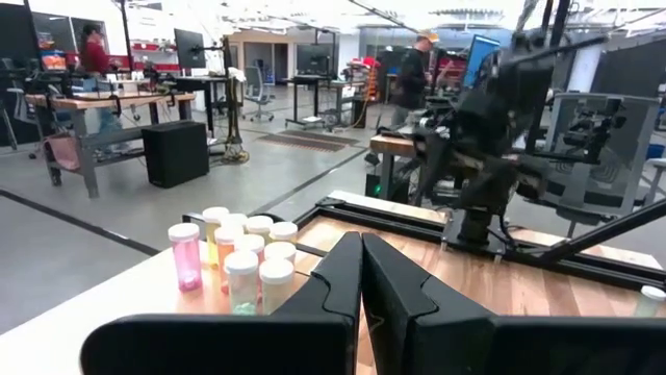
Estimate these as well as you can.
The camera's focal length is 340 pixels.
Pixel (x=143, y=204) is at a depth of 285.9 cm.
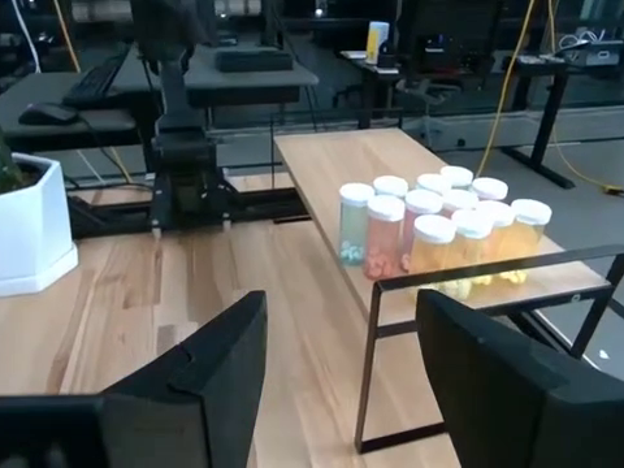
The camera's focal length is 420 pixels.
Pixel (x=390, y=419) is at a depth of 38.3 cm.
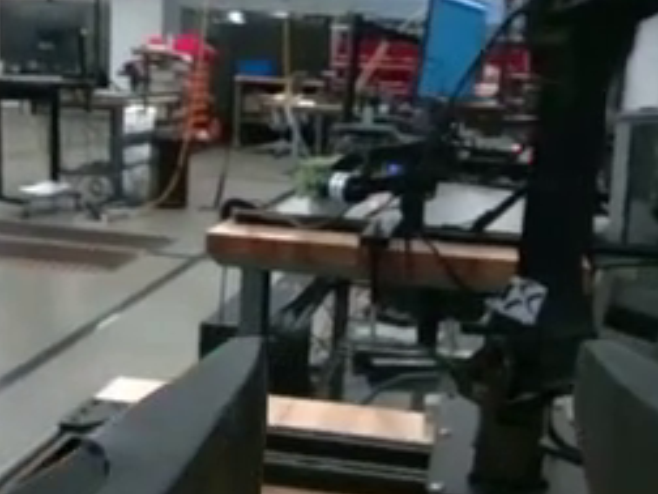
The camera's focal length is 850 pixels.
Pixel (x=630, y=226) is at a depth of 185.6 cm.
